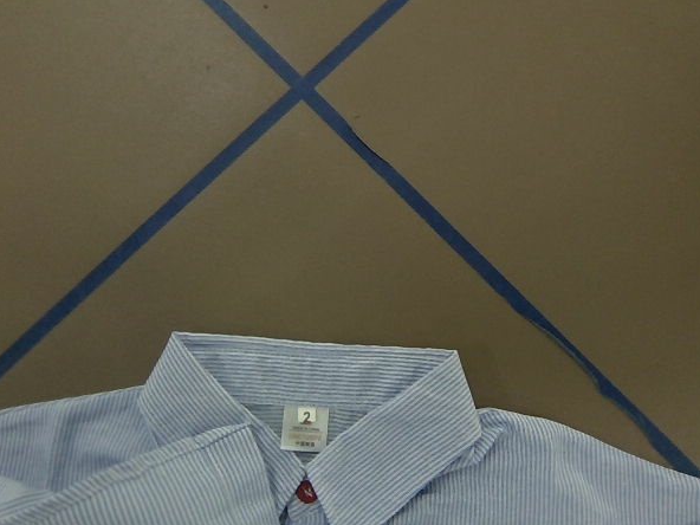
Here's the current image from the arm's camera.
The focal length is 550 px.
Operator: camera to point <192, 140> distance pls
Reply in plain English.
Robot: Along the camera's viewing axis, point <192, 140> is 0.341 m out.
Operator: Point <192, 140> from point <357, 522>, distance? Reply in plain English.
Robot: Measured point to point, point <192, 140> and point <357, 522> are 0.245 m apart.
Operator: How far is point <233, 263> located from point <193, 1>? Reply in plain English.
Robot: As the crow flies, point <233, 263> to point <193, 1> is 0.175 m.
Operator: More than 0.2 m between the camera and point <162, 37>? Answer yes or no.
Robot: yes
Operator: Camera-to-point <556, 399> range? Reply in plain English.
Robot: The distance between the lens and point <556, 399> is 0.316 m.
